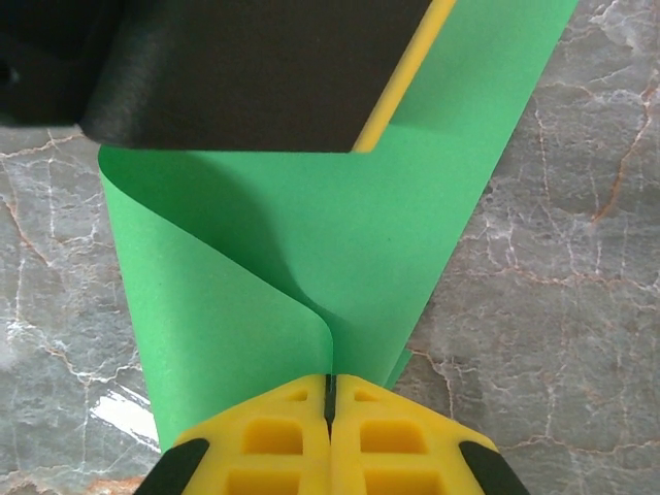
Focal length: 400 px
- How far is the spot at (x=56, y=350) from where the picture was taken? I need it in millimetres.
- ~112 millimetres
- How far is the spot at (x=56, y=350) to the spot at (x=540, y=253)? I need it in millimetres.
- ~134 millimetres
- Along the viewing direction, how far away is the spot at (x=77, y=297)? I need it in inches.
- ~4.4 inches
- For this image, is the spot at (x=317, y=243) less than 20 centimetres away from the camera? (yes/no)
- Yes
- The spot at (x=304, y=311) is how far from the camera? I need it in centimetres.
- ~10.0 centimetres
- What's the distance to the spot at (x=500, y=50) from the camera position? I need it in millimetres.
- ~102 millimetres
